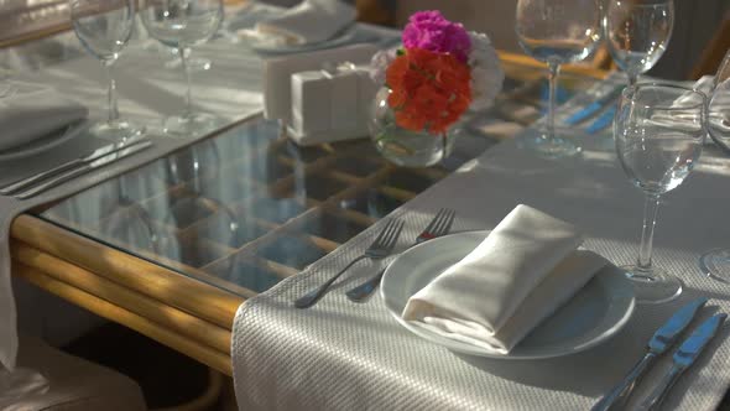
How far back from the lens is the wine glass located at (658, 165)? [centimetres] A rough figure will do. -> From where the picture was taken, the wine glass located at (658, 165) is about 143 cm away.
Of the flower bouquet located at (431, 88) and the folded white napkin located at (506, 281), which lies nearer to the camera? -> For the flower bouquet located at (431, 88) versus the folded white napkin located at (506, 281), closer to the camera is the folded white napkin.
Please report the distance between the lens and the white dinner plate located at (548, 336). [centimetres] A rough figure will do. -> In camera coordinates, the white dinner plate located at (548, 336) has a depth of 135 cm.
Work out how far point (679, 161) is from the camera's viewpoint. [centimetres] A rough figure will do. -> The picture puts point (679, 161) at a depth of 142 cm.
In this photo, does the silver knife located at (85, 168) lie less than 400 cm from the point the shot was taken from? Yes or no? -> Yes.
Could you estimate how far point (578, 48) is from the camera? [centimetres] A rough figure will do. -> Point (578, 48) sits 178 cm from the camera.
